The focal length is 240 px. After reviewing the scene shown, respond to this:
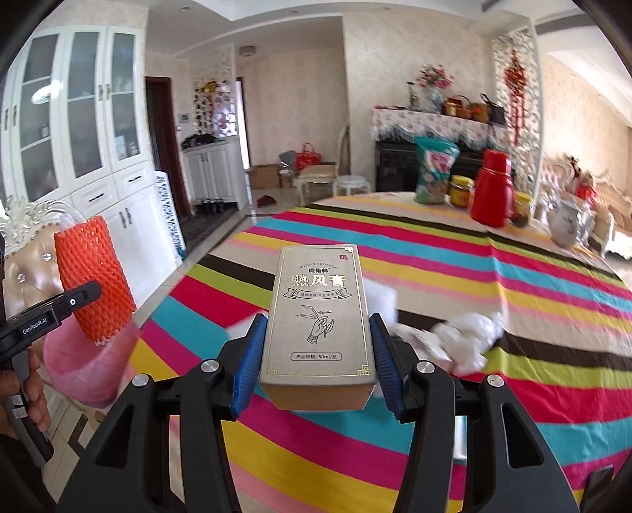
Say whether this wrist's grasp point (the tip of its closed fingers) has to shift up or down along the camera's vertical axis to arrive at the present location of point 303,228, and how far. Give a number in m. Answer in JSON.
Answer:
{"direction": "up", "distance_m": 0.124}

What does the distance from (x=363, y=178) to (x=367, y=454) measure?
2.590 meters

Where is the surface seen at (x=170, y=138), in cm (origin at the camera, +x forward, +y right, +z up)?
(257.1, -200.9, 166.7)

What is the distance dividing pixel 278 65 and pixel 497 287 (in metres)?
4.487

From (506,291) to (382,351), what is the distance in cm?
44.8

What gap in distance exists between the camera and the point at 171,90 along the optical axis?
7.363ft

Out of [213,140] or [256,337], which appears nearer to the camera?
[256,337]

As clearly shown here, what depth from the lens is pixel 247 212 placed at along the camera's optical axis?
10.312ft

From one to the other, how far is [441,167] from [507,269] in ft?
1.428

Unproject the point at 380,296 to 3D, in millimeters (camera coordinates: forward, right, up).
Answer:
(279, 73, -42)

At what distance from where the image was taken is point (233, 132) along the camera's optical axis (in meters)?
2.949

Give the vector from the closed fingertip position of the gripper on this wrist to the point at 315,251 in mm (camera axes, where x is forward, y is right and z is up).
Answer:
(27, -3, 42)

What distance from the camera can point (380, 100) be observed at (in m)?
2.202

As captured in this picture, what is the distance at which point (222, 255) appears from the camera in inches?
21.82

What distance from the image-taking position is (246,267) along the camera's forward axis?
504 millimetres

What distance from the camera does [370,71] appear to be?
2041 millimetres

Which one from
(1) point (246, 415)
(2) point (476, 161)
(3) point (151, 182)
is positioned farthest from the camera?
(2) point (476, 161)

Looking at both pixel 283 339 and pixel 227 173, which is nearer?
pixel 283 339

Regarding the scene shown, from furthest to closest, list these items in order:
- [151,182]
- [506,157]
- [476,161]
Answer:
[476,161] > [151,182] > [506,157]

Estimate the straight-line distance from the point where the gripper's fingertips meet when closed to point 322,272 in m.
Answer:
0.033

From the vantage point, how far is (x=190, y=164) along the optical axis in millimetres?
2915

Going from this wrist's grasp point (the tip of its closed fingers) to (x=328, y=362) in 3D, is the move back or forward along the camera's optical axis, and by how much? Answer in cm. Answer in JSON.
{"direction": "back", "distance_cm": 2.7}

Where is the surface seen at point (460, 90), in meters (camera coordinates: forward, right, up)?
(1.905, 1.620, 1.933)

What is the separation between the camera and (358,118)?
236.4 cm

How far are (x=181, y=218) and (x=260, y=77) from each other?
2770mm

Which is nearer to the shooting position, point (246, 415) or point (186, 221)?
point (246, 415)

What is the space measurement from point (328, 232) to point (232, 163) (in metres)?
2.850
